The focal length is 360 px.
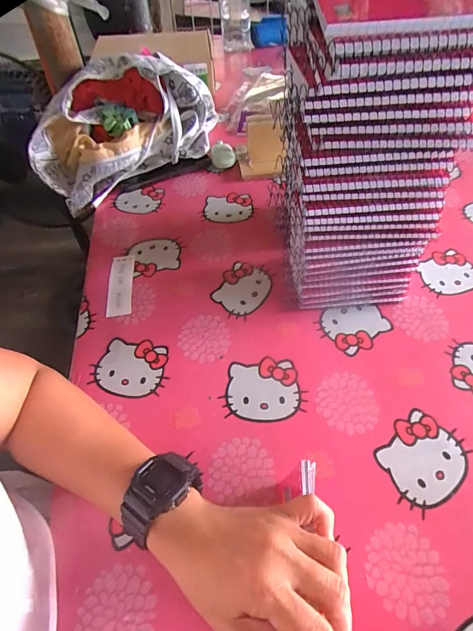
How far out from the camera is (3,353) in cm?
32.2

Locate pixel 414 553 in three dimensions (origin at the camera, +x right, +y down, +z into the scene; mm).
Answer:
(149, 199, 303)

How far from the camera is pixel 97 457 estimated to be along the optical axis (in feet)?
0.94

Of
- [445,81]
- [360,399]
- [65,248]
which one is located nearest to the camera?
[445,81]

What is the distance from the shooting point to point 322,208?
34.3cm

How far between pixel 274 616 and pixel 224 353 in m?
0.26

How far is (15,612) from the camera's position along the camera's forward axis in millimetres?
231

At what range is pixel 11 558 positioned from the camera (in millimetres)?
243

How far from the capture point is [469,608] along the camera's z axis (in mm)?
280

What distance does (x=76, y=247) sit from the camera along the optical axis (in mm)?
1546

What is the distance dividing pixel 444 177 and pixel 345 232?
95mm

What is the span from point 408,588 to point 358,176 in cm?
34.5

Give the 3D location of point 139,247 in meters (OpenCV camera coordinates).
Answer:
(-0.144, -0.100, 0.535)

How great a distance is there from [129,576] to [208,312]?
27.8cm

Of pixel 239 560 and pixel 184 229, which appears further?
pixel 184 229

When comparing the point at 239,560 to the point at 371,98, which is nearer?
the point at 239,560

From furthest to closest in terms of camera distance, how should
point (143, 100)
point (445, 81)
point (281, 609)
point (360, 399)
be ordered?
1. point (143, 100)
2. point (360, 399)
3. point (445, 81)
4. point (281, 609)

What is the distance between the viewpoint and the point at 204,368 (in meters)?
0.41

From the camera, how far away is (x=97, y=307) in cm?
46.8

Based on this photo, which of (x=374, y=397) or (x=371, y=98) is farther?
(x=374, y=397)

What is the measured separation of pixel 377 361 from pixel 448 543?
0.18m

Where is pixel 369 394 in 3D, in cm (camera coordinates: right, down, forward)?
(14.2, 8.4, 38.8)

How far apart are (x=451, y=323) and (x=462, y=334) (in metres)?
0.02
